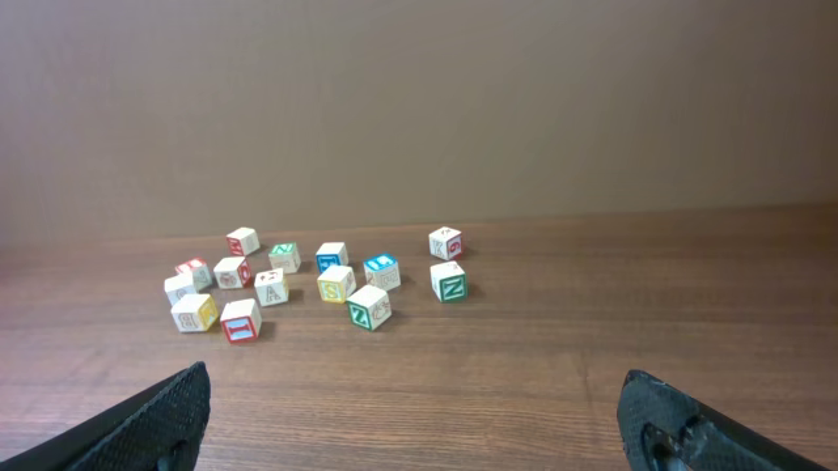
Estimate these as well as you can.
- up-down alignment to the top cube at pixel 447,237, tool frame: 15 centimetres down
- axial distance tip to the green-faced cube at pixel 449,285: 31 centimetres
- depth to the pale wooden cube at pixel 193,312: 44 centimetres
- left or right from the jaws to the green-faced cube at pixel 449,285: Right
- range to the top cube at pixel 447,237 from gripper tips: 43 centimetres
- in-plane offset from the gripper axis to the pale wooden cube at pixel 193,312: 23 centimetres to the left, then 18 centimetres down
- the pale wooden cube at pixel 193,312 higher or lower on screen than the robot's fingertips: Higher
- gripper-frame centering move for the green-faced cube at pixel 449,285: 3 centimetres to the right, then 16 centimetres down
